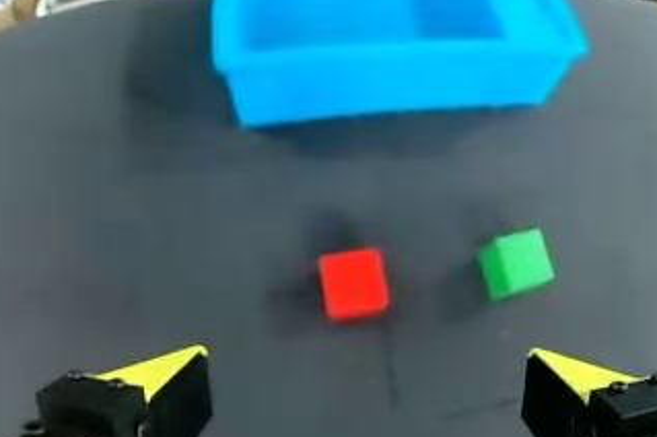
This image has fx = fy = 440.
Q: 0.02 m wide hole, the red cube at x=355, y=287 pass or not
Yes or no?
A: no
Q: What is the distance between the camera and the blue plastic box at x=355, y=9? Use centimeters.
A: Roughly 32.3 cm.
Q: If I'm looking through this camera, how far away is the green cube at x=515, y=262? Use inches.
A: Depth: 9.0 in.
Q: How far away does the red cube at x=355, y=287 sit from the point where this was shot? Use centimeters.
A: The camera is 21.4 cm from the red cube at x=355, y=287.
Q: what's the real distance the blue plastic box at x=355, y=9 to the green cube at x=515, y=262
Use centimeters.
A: About 22.7 cm apart.
